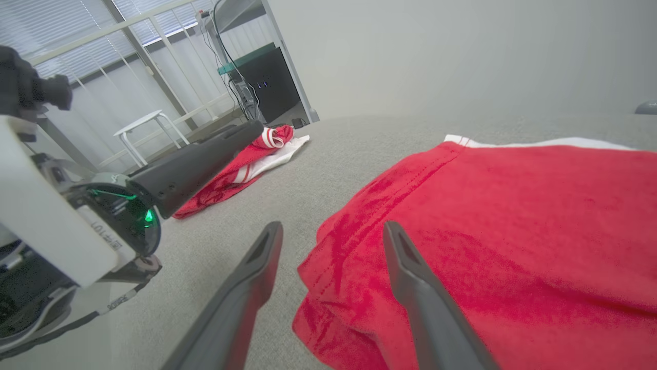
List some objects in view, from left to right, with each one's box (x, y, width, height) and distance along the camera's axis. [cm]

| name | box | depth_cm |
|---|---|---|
| window blind | [112, 0, 102, 45] | 245.8 |
| red cloth | [173, 125, 121, 94] | 36.5 |
| red cloth | [293, 142, 364, 228] | 8.7 |

